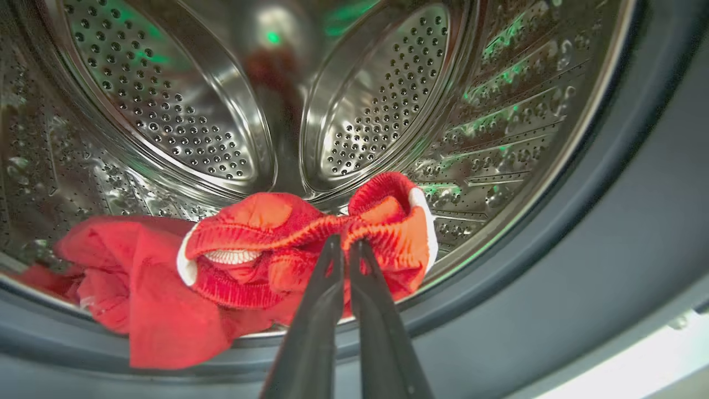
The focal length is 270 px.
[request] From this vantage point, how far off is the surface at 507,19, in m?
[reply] 0.287 m
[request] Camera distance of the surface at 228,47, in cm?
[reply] 31.8 cm
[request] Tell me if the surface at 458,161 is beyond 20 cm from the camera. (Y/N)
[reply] Y
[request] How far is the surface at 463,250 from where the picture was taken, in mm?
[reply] 194 mm
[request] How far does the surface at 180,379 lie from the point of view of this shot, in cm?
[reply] 15.0 cm
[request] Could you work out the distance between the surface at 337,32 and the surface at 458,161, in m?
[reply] 0.218 m
